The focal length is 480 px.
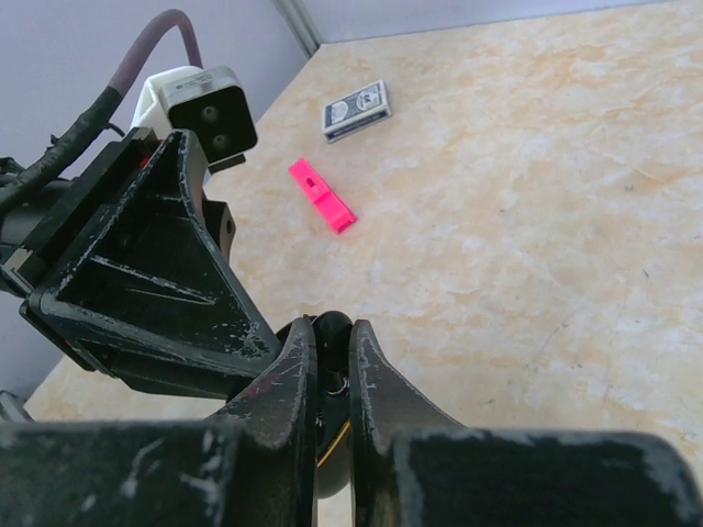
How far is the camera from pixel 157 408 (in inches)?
18.53

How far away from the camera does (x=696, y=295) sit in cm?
31.0

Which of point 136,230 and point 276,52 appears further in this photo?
point 276,52

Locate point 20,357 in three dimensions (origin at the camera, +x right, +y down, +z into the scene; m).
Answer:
(-0.438, 0.124, 0.620)

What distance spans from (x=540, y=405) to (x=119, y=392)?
429mm

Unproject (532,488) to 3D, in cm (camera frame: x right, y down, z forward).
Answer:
(1.2, 1.5, 3.2)

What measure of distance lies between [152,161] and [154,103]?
4.8cm

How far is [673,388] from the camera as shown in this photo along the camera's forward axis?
285 mm

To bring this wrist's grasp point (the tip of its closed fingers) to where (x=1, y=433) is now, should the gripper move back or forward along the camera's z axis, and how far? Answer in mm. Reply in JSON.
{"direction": "back", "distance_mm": 114}

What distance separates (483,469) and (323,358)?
0.079 meters

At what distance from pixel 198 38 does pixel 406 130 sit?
0.374 metres

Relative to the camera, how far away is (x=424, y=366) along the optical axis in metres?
0.368

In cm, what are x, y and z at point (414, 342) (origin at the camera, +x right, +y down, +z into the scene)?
(5.1, 6.4, 38.6)

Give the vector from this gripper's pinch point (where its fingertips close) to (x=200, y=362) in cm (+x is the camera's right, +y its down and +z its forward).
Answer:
(-4.7, 1.2, 1.1)

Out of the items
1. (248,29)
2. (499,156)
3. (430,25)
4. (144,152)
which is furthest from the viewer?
(248,29)

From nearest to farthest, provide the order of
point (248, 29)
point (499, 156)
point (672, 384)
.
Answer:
point (672, 384), point (499, 156), point (248, 29)

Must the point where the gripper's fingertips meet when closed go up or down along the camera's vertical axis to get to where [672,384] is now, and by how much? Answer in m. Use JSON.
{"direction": "down", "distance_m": 0.053}

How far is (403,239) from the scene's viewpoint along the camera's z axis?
459 mm

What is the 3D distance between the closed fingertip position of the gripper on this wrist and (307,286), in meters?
0.334

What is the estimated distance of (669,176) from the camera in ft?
1.222

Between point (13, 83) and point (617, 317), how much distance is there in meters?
0.671

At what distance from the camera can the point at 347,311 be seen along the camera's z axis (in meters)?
0.437

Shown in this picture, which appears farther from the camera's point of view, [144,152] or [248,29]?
[248,29]

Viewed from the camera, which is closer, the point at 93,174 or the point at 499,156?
the point at 93,174

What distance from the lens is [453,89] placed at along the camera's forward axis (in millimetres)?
571

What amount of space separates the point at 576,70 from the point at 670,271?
26.7 centimetres

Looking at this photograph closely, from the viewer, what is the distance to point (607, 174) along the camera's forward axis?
1.310ft
